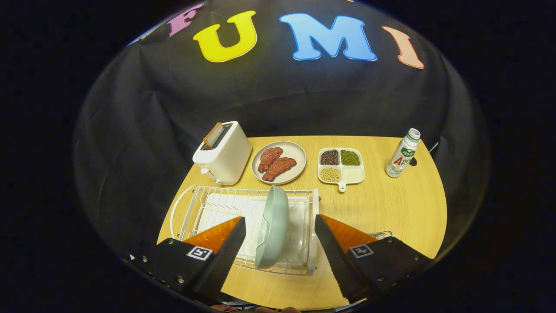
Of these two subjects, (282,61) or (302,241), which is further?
(282,61)

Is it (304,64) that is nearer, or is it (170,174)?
(304,64)

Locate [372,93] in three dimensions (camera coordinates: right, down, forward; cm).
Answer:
(38.9, -34.0, 45.1)

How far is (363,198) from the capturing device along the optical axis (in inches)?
14.22

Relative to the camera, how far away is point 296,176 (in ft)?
1.451

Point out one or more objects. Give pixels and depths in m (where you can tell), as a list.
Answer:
- pale green plate [273,228]
- white toaster [224,151]: 0.419 m
- metal wire basket [382,235]
- white wire dish rack [204,204]
- small bottle [403,153]: 0.289 m

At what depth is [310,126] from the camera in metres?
0.660

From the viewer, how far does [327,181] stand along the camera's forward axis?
1.376 feet

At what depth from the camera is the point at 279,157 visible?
0.539m

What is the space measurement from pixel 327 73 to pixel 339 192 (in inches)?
19.85

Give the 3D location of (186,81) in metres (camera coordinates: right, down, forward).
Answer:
(-0.464, -0.448, 0.458)

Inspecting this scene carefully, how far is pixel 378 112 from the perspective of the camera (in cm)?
51.6

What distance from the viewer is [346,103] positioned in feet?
1.729

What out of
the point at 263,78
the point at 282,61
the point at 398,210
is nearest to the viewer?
the point at 398,210

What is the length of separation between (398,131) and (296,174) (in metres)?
0.635

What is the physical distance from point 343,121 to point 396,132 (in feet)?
1.066

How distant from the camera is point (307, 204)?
377 mm

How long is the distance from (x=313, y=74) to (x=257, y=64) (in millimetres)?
225
